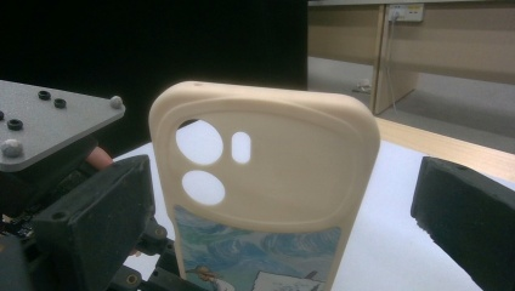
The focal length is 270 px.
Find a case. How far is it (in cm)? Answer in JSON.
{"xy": [267, 176], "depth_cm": 9.7}
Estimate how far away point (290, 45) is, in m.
1.406
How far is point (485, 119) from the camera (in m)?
1.560
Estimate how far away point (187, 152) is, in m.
0.445
